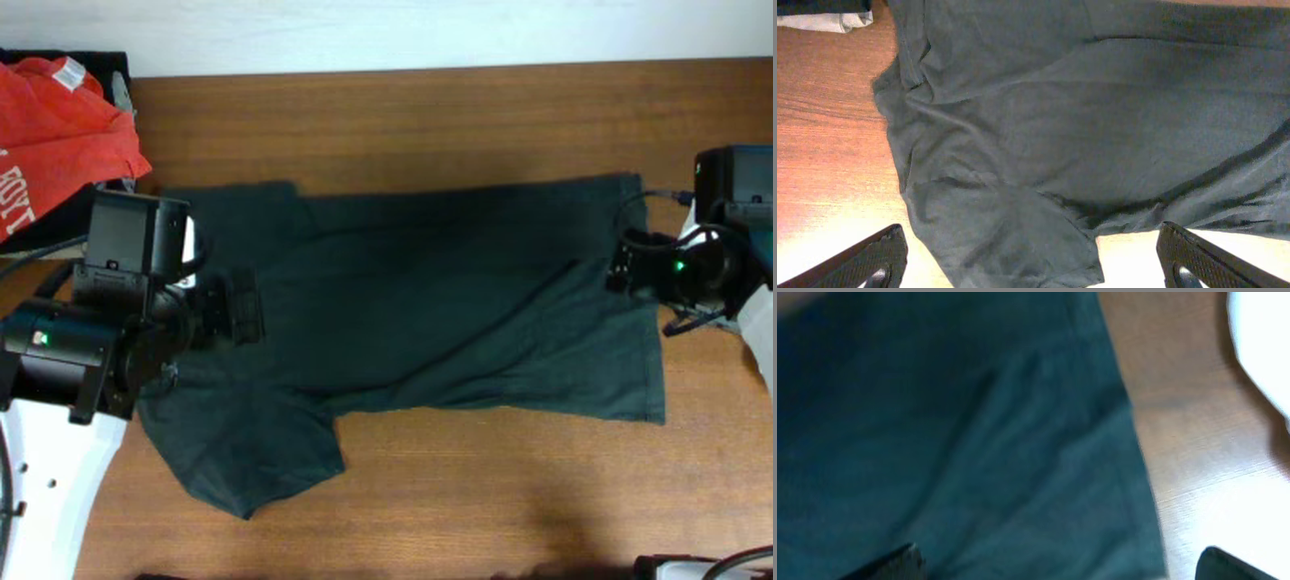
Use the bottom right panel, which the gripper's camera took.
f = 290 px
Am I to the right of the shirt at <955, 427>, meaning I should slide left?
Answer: yes
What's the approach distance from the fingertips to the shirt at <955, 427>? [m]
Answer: 0.179 m in the pointing direction.
